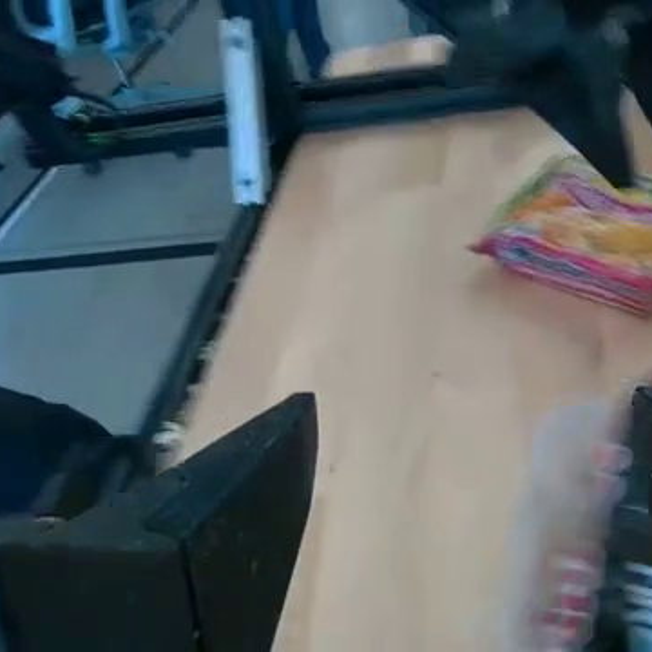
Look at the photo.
[request] Turn the image a quarter turn anticlockwise: which of the dark packet at (643, 623) or the yellow-green-red Maruchan packet at (627, 245) is then nearer the left-hand edge?
[reply] the yellow-green-red Maruchan packet
[request] If this photo were printed on thin paper and viewed from the back against a light, which side would the yellow-green-red Maruchan packet at (627, 245) be on, right or left?
[reply] left
